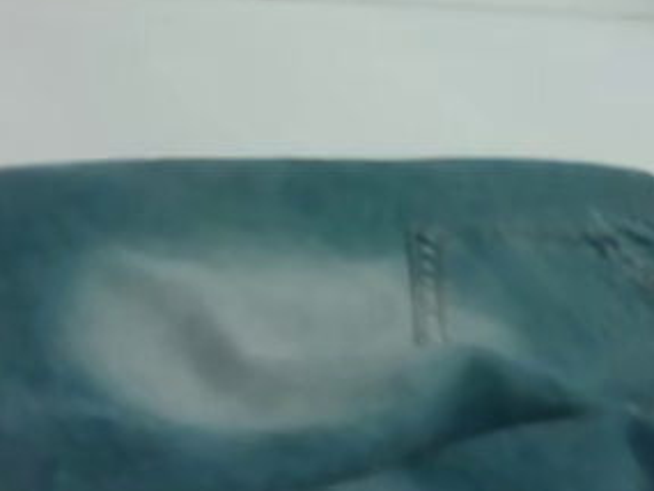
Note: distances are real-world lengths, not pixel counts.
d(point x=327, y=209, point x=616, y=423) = 123 mm.
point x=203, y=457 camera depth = 331 mm.
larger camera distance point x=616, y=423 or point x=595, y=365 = Point x=595, y=365.
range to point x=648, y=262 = 516 mm.
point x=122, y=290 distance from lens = 375 mm.
